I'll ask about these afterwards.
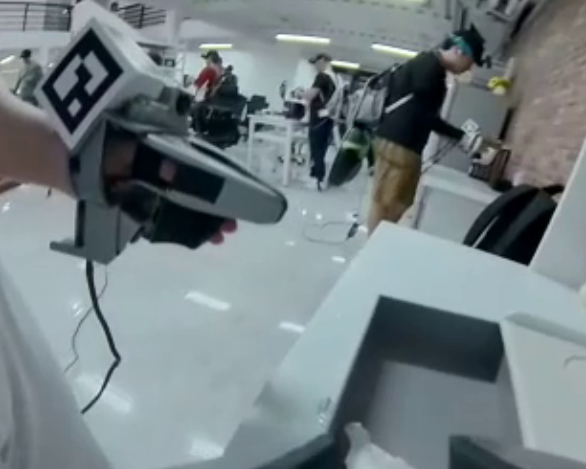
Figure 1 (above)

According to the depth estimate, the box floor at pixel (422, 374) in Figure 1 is 225 mm from the camera.
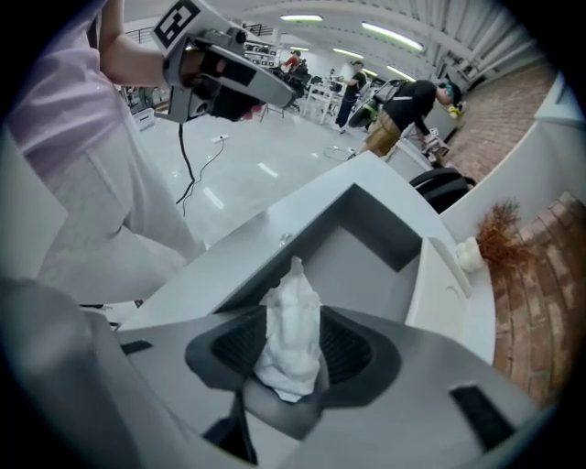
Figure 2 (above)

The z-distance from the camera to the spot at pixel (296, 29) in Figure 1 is 4052 mm.
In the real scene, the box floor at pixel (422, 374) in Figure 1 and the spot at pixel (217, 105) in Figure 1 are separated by 3371 mm, point to point.
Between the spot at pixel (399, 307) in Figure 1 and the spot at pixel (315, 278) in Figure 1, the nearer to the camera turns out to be the spot at pixel (399, 307) in Figure 1.
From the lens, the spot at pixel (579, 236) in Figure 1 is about 409 mm away.
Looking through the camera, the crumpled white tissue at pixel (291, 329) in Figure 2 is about 88 mm away.
